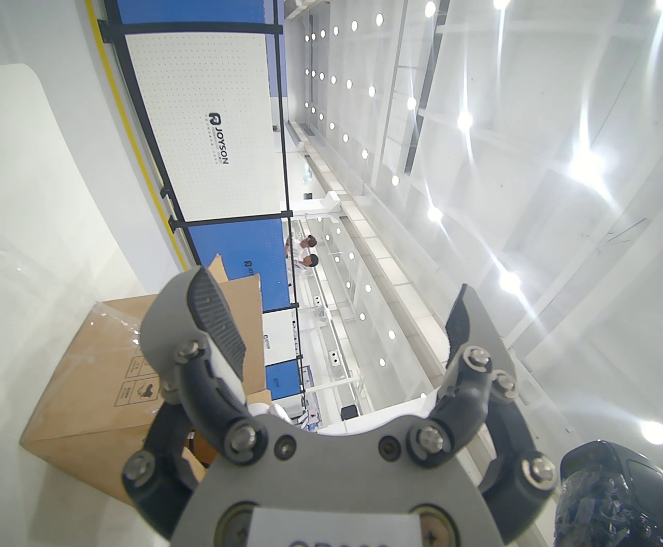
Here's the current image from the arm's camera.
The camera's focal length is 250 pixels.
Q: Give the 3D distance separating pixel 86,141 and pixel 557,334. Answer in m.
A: 4.2
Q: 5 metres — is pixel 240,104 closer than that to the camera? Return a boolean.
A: true
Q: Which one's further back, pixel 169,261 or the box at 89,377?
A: pixel 169,261
